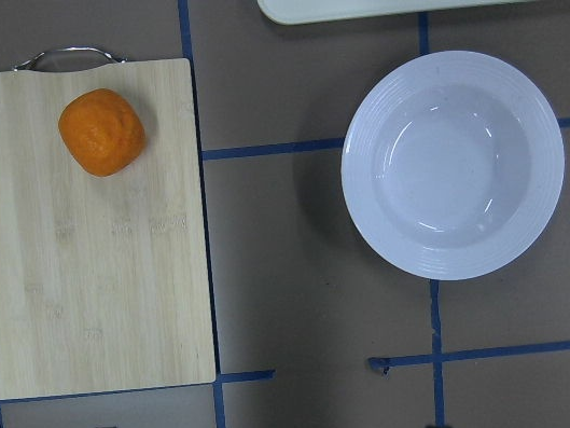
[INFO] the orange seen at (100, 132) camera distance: 42.8 cm
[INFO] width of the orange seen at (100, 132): 7.0 cm
